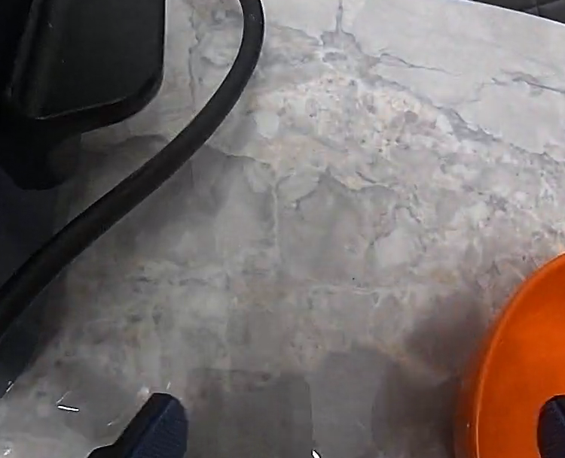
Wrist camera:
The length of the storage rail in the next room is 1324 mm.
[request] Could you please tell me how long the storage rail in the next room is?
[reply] 1324 mm.
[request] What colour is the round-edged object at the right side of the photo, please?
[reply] It is bright orange.
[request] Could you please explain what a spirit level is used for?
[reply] A spirit level is used to check whether a surface is perfectly horizontal or vertical.
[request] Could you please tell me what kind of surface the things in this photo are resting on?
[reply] They are on a grey and white surface with a marble-like pattern.
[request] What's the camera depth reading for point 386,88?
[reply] 18.3 cm.
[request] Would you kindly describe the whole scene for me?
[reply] The photo looks down on a grey, marble-patterned surface with a mostly clear middle. A thick black cable curves past a dark object at the upper left, and part of a rounded orange object shows at the right. Two dark gripper tips poke in along the bottom edge.
